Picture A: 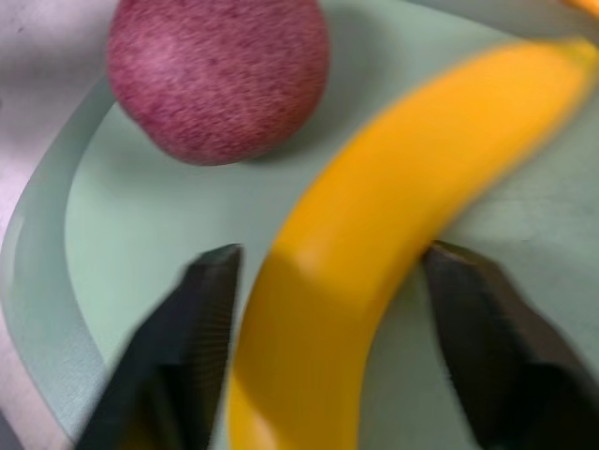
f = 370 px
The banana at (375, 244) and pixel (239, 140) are 4.6 centimetres apart.
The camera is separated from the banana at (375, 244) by 8.9 centimetres.
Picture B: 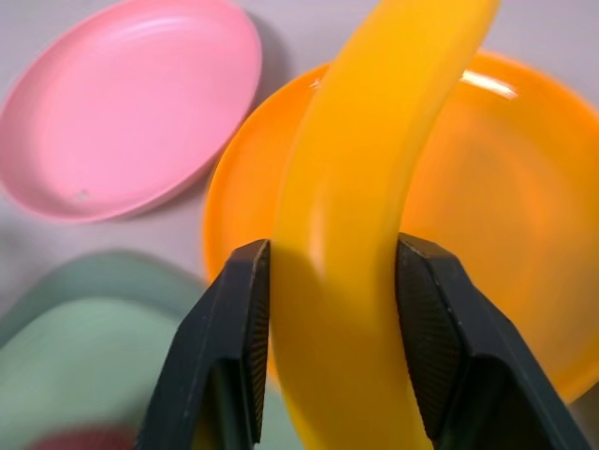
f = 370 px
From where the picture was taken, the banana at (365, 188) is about 8.6 centimetres away.
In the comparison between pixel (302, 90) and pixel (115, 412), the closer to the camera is pixel (115, 412).
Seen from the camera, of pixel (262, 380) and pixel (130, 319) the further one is pixel (130, 319).
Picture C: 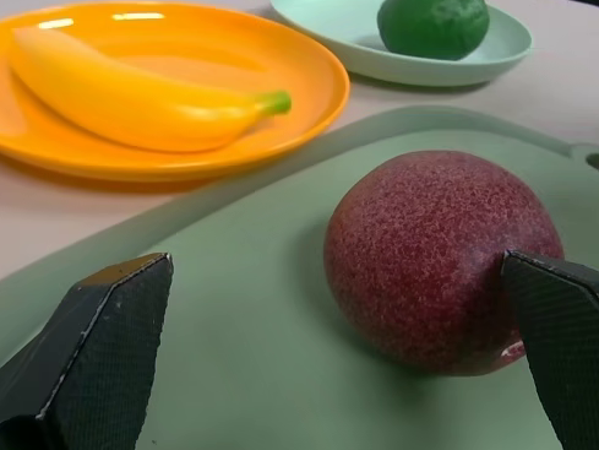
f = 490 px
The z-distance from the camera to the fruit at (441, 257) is 11.3 centimetres.
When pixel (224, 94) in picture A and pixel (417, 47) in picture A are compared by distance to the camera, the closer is pixel (224, 94) in picture A.
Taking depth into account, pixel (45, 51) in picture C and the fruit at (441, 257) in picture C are 21.3 centimetres apart.
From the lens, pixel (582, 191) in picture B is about 17.0 centimetres away.
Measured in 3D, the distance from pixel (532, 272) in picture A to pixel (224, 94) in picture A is 9.4 centimetres.
